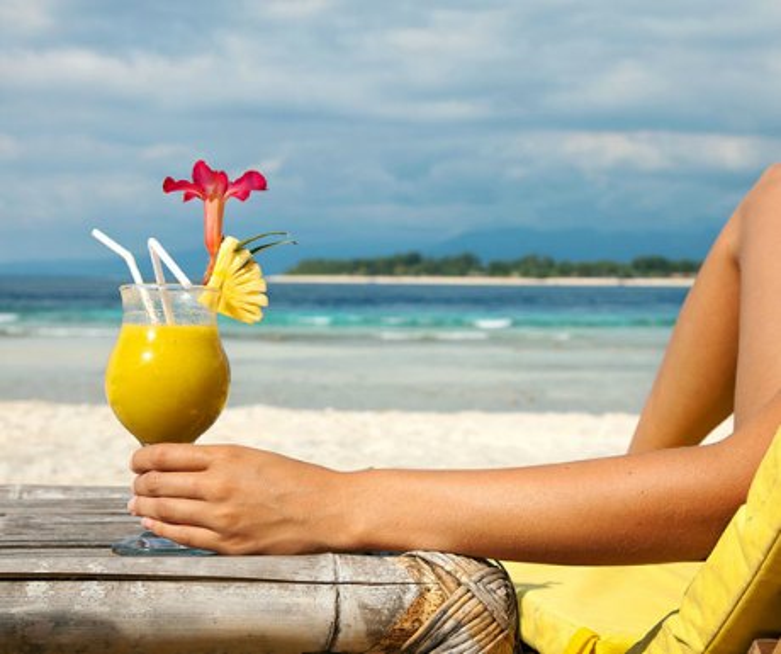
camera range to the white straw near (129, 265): 1.29 m.
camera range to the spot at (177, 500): 1.21 m.
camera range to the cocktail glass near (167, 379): 1.29 m.
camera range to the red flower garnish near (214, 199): 1.25 m.
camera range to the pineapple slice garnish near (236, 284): 1.28 m.
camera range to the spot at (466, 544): 1.22 m.
